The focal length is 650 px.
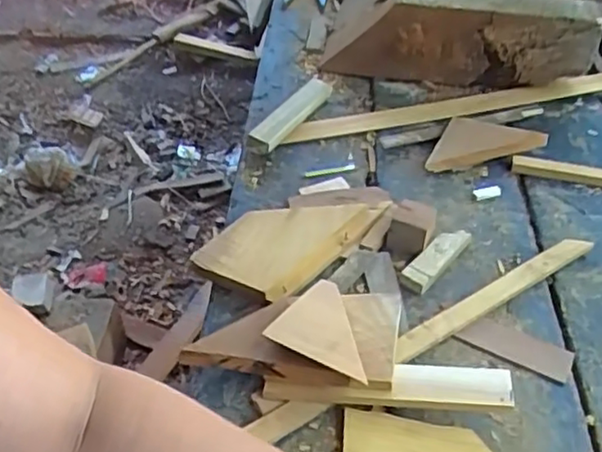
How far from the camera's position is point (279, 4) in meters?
1.353

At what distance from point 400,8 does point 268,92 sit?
0.271 m

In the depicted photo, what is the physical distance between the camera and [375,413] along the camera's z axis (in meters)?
0.724

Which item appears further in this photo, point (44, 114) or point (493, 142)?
point (44, 114)

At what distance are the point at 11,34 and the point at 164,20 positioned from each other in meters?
0.627

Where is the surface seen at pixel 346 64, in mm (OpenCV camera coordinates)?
(84, -300, 1200)

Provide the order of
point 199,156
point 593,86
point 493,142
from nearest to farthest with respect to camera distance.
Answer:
point 493,142
point 593,86
point 199,156

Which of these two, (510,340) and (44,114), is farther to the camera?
(44,114)

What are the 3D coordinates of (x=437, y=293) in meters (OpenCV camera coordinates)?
(0.175, 0.086, 0.849)

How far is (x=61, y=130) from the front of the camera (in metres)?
2.084

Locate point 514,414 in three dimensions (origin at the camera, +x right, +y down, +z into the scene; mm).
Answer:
(232, 205, 724)

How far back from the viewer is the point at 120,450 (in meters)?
0.300

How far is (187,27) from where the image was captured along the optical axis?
7.901 ft

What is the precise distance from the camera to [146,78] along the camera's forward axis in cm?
224.9

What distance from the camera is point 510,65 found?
42.94 inches

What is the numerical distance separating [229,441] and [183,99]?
6.683 feet

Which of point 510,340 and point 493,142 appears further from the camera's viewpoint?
point 493,142

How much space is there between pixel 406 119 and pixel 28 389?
0.921m

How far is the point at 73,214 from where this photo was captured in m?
1.846

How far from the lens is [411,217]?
0.879m

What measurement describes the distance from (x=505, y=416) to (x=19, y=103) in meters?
2.011

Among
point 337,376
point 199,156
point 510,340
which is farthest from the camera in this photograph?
point 199,156

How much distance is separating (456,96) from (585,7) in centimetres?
24.0
